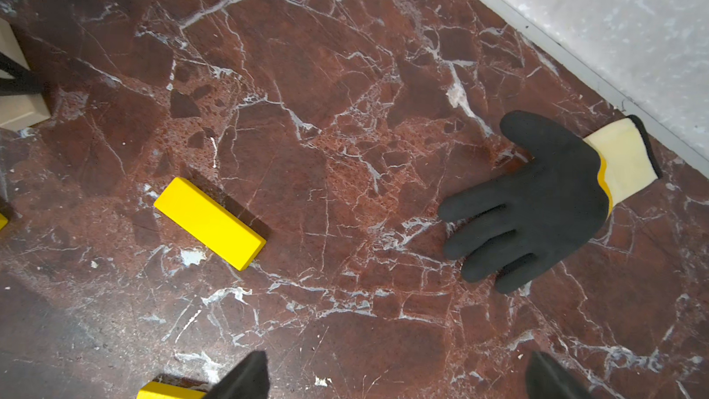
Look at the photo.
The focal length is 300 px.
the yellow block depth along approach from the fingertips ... 6.1 in.
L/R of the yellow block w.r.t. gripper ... Left.
